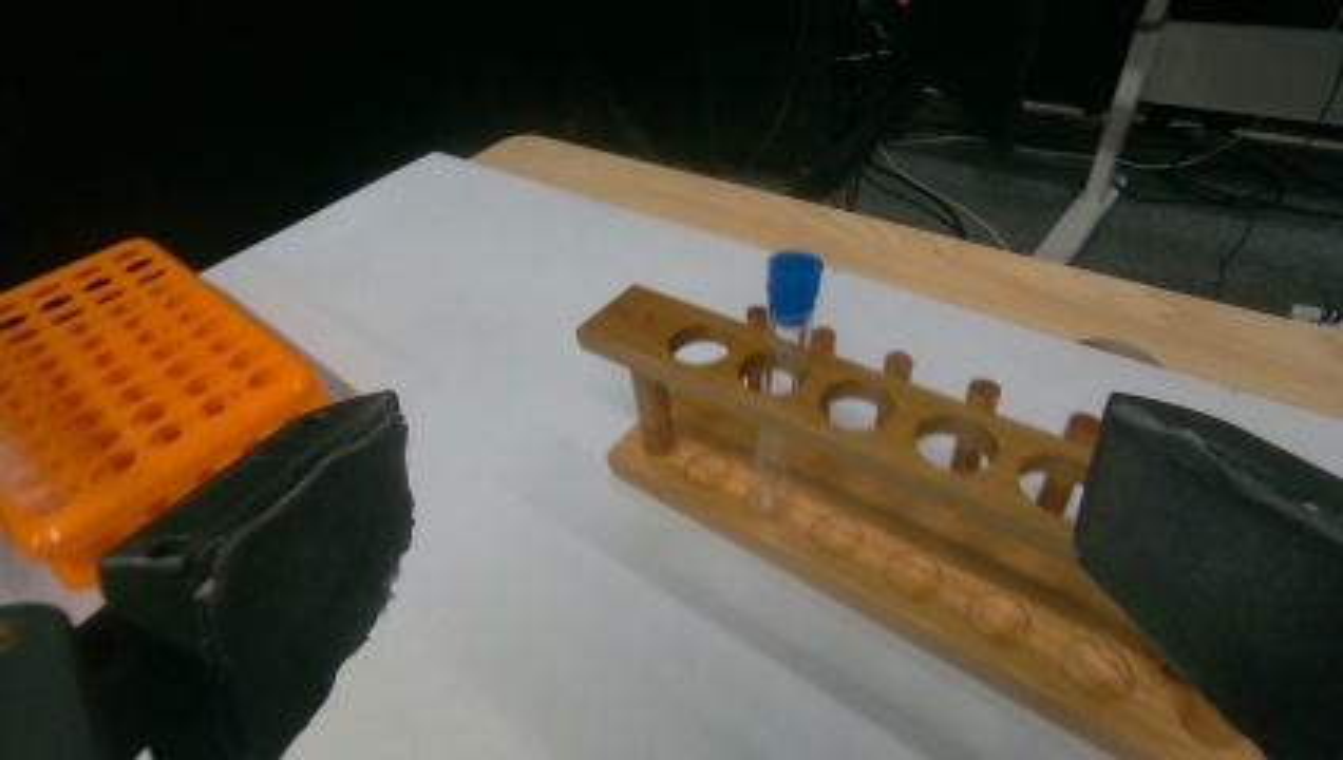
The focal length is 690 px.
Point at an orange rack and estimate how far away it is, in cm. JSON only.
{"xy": [150, 381], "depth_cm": 32.6}
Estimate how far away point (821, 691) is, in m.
0.23
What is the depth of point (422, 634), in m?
0.27
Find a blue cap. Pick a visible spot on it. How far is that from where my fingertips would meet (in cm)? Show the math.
Where the fingertips would meet: at (724, 419), depth ≈ 11.2 cm
Blue cap: at (796, 264), depth ≈ 20.3 cm
Ahead = object depth − fingertip depth = 20.3 − 11.2 = 9.1 cm
Right of the fingertips ≈ 2.8 cm
Down from the fingertips ≈ -4.0 cm
Straight-line distance = √(ahead² + right² + down²) = √(9.1² + 2.8² + (-4.0)²) = 10.3 cm
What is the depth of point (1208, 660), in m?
0.07
